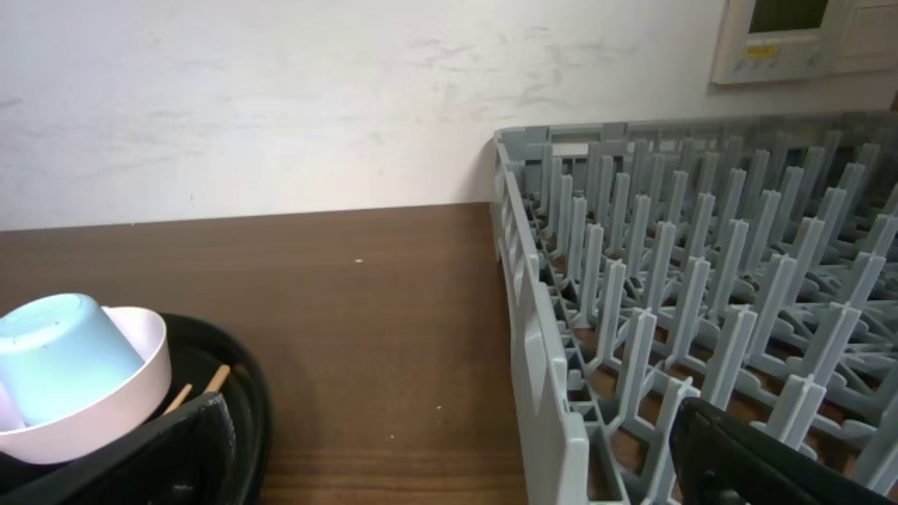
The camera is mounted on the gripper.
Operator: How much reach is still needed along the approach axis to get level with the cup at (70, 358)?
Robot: 16 centimetres from the fingertips.
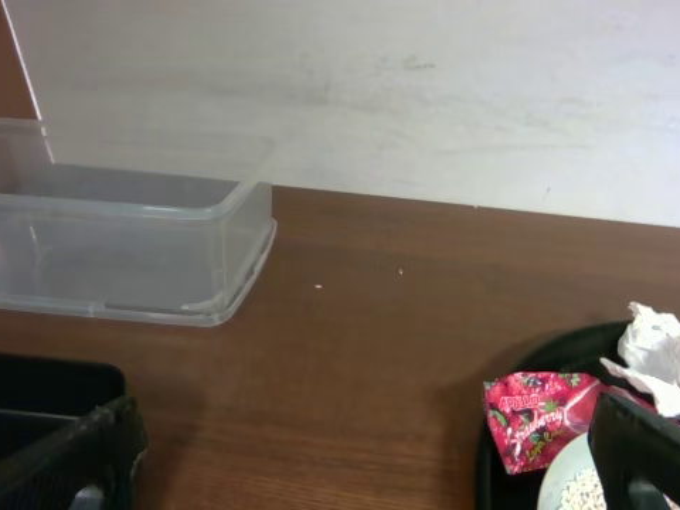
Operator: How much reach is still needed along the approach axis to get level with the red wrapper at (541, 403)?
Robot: 16 centimetres from the fingertips.
